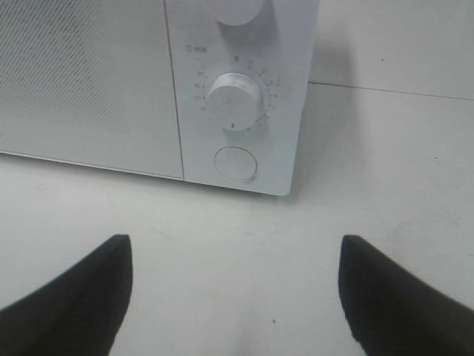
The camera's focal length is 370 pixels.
The camera sees the button @ (x=235, y=162) at a depth of 30.2 cm.
To grasp the button @ (x=235, y=162), the gripper must open about 3.6 cm.
